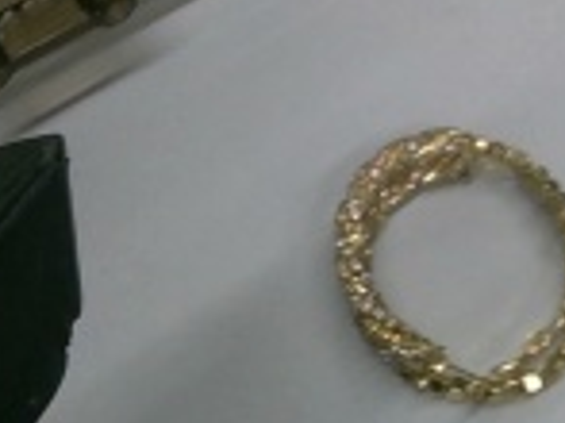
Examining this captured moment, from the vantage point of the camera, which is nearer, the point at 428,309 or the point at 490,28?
the point at 428,309

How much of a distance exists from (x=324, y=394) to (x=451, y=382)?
21 millimetres

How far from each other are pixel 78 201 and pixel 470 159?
7.2 cm

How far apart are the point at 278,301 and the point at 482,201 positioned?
0.042m

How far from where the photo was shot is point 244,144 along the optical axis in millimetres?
157

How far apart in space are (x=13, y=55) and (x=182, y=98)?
3.2 centimetres

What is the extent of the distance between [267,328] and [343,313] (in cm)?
1.3

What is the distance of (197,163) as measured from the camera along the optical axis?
0.155 m

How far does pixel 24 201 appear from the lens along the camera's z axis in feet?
0.273

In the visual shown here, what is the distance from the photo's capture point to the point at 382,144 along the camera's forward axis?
0.158 meters

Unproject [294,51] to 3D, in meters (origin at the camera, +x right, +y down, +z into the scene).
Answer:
(0.002, -0.032, 0.166)

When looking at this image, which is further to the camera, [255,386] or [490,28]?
[490,28]

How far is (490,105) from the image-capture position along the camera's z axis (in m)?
0.161

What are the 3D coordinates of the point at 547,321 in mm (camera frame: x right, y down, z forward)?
(46, 19, 144)

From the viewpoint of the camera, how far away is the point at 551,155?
0.515 ft

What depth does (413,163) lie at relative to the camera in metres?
0.154

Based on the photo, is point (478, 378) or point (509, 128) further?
point (509, 128)

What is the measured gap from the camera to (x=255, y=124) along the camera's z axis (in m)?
0.159

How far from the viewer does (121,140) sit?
0.515 ft

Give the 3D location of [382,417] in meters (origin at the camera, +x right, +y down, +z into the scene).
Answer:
(0.016, 0.033, 0.137)

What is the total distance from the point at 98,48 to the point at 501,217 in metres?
0.085
